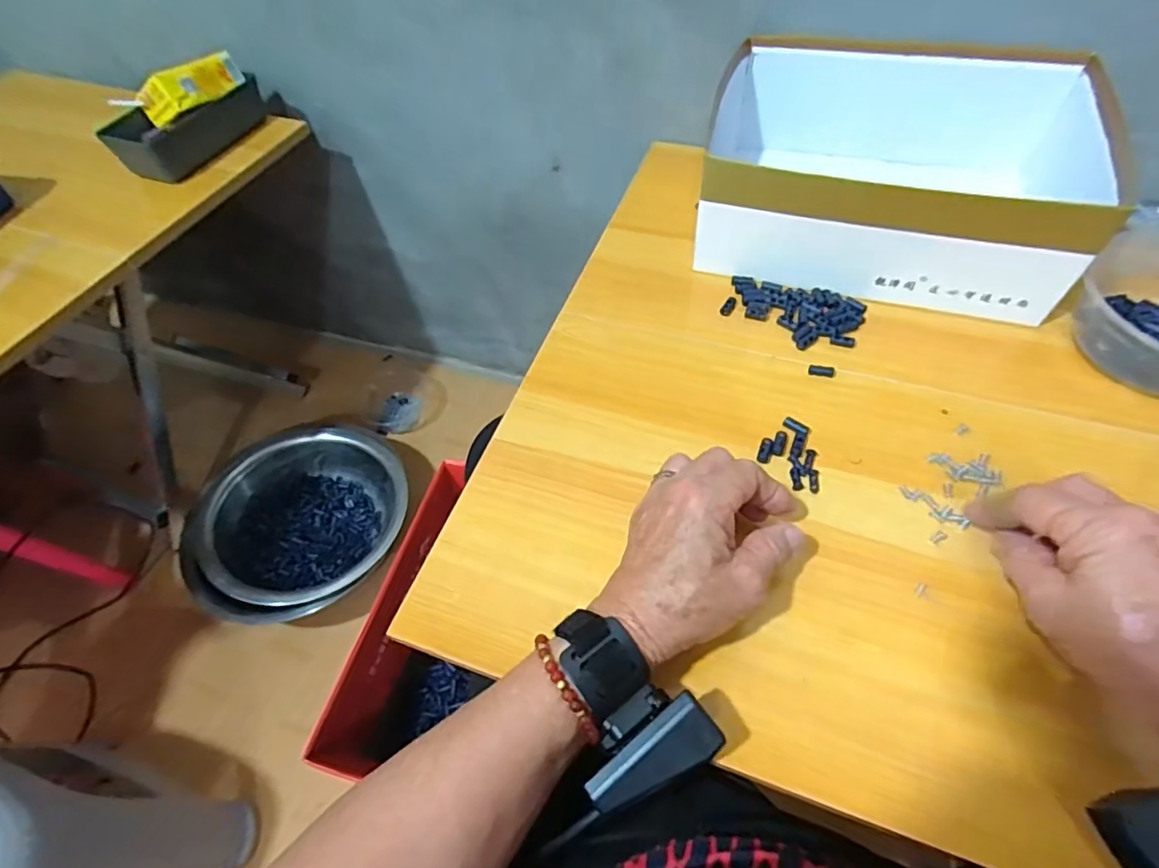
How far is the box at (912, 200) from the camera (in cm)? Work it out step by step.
Edges: (704, 162), (1132, 205)
True size ≈ 39.0 cm
Size in the image = √((1132 - 704)² + (205 - 162)²) = 430 px
Focal length ≈ 580 px
Depth = focal length × true size / size in the image = 580 × 39.0 / 430 = 52.6 cm
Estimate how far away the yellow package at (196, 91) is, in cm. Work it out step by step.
Edges: (142, 109), (233, 61)
True size ≈ 12.5 cm
Size in the image = √((233 - 142)² + (109 - 61)²) = 103 px
Depth = focal length × true size / size in the image = 580 × 12.5 / 103 = 70.4 cm
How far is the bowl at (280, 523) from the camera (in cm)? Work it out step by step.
Edges: (183, 523), (404, 523)
True size ≈ 34.3 cm
Size in the image = 404 - 183 = 221 px
Depth = focal length × true size / size in the image = 580 × 34.3 / 221 = 90.0 cm
